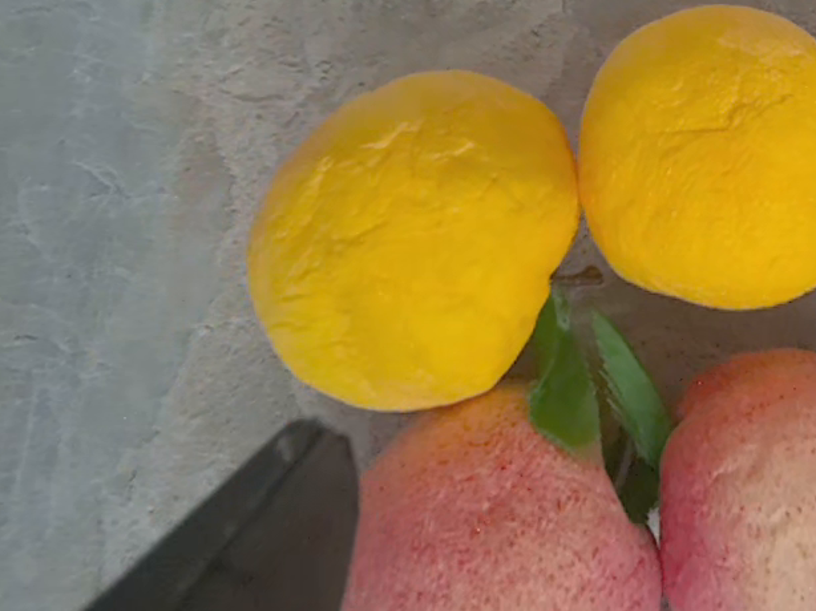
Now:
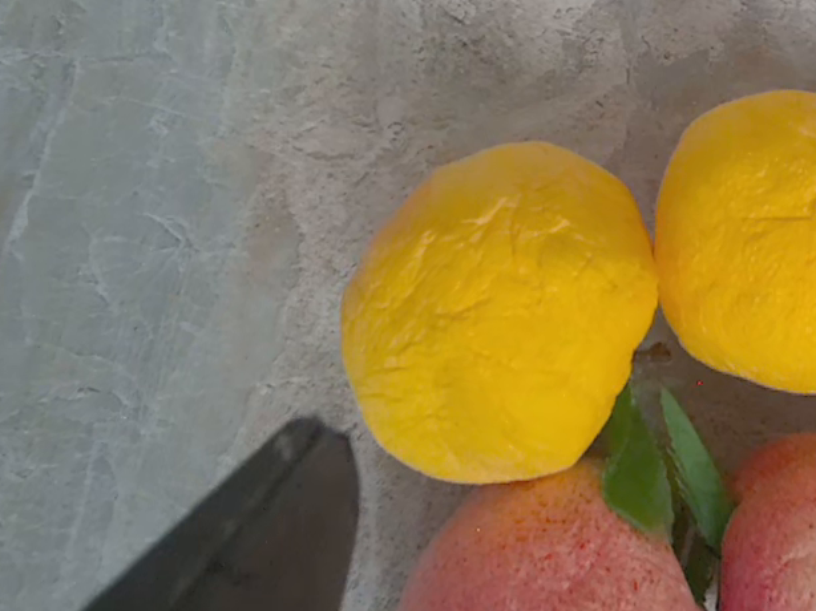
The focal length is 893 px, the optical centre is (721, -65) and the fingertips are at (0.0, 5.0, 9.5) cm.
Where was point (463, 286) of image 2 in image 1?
[359, 210]
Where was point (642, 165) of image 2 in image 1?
[578, 92]
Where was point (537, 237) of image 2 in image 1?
[438, 159]
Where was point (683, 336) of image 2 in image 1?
[609, 257]
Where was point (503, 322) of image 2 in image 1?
[401, 244]
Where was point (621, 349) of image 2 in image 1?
[533, 270]
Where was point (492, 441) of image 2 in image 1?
[401, 366]
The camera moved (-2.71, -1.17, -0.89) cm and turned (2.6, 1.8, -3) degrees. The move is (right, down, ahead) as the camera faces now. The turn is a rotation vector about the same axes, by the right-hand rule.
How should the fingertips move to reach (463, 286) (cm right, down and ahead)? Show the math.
Same point in image 1: (359, 210)
Lens distortion: small
With the camera's turn undone = (359, 210) rotated by (-2.6, -1.8, 3) degrees = (305, 238)
Parallax in x = 305 - 463 = -158 px
Pixels from centre = 305 - 721 = -416 px
Depth = (focal length * move right - pixels from centre * move ahead) / parallax = (893 * (-2.71) - (-416) * (-0.89)) / (-158) = (-2420.03 - 370.24) / (-158) = -2790.27 / (-158) = 17.7 cm
Right of the camera ≈ -5.1 cm
Down from the camera ≈ 6.5 cm
Offset = (right, down, depth) - fingertips = (-5.1, 6.5, 17.7) - (0.0, 5.0, 9.5) = (-5.1, 1.5, 8.2) cm
Would the fingertips close on that exact spot? no
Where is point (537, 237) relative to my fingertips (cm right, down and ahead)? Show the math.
Same point in image 1: (438, 159)
Lens distortion: small
With the camera's turn undone = (438, 159) rotated by (-2.6, -1.8, 3) degrees = (390, 189)
Parallax in x = 390 - 537 = -147 px
Pixels from centre = 390 - 721 = -331 px
Depth = (focal length * move right - pixels from centre * move ahead) / parallax = (893 * (-2.71) - (-331) * (-0.89)) / (-147) = (-2420.03 - 294.59) / (-147) = -2714.62 / (-147) = 18.5 cm
Right of the camera ≈ -3.8 cm
Down from the camera ≈ 5.8 cm
Offset = (right, down, depth) - fingertips = (-3.8, 5.8, 18.5) - (0.0, 5.0, 9.5) = (-3.8, 0.8, 9.0) cm
Would the fingertips close on that exact spot? no
